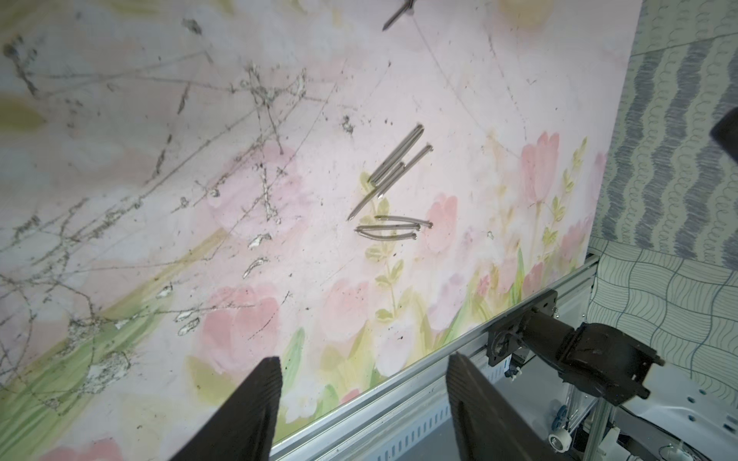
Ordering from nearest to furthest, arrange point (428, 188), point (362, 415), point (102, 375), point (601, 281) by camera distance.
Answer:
point (102, 375), point (428, 188), point (362, 415), point (601, 281)

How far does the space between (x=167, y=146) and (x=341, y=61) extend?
0.132 m

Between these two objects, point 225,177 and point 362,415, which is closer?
point 225,177

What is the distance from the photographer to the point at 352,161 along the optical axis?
222mm

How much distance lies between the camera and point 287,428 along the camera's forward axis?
0.815ft

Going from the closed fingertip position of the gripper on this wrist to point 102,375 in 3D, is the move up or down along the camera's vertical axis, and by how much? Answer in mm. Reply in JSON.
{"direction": "down", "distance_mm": 40}

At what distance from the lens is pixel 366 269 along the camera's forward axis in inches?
10.07

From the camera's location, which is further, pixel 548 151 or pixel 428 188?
pixel 548 151

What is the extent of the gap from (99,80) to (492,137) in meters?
0.344

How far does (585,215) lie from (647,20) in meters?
0.357

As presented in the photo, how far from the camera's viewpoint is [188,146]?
161 mm

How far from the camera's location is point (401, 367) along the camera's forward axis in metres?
0.318

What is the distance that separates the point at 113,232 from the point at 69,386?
0.307 feet

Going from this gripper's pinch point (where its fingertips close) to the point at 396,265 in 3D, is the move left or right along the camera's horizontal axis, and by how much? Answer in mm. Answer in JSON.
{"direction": "right", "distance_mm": 34}

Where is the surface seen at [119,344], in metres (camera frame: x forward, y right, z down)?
(0.165, -0.156, 0.072)

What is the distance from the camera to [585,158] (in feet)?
1.488

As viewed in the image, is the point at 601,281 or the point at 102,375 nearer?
the point at 102,375

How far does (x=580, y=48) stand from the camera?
0.368m

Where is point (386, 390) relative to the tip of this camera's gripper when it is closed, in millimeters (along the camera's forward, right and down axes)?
(217, 27, 137)

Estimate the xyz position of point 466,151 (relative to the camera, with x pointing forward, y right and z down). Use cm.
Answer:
(29.2, 11.5, -7.7)

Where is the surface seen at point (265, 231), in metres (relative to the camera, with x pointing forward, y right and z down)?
(0.198, -0.075, 0.005)

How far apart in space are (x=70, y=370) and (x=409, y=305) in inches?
10.70

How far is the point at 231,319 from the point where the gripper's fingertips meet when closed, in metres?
0.146

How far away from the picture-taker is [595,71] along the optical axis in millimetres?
404

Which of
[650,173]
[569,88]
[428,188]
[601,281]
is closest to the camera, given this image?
[428,188]

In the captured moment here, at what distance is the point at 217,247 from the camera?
182mm

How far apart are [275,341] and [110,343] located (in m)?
0.105
